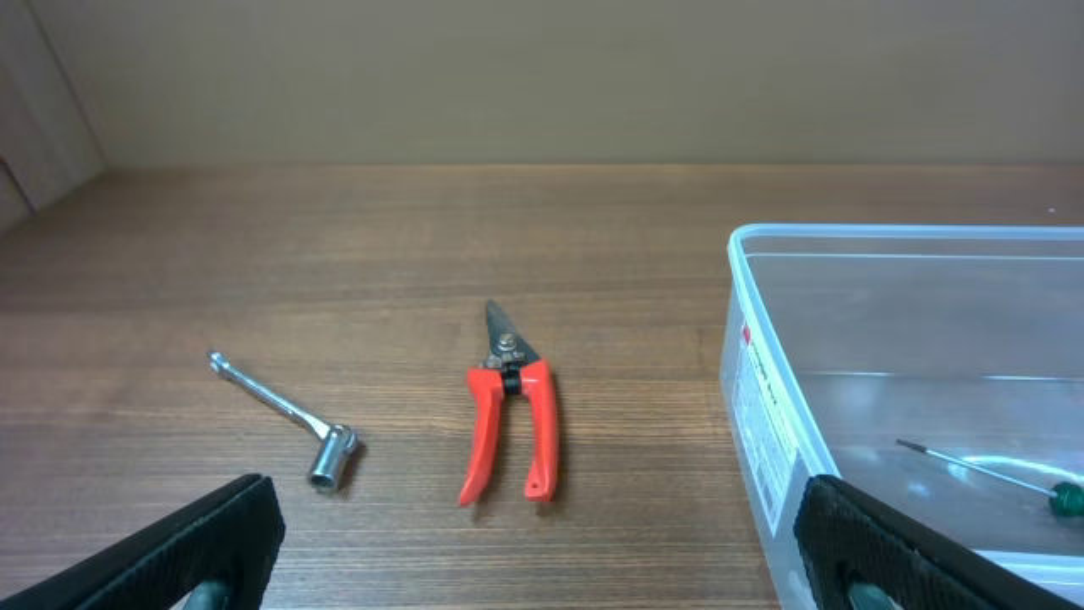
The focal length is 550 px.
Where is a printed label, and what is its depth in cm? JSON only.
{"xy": [763, 405], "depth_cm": 22.2}
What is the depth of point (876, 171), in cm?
57.8
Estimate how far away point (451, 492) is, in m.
0.28
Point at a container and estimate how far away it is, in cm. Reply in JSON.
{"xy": [905, 327], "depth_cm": 31.2}
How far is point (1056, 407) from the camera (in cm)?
31.5
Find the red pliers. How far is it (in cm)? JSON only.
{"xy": [514, 373], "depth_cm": 33.9}
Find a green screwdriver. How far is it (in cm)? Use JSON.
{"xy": [1059, 497], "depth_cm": 25.7}
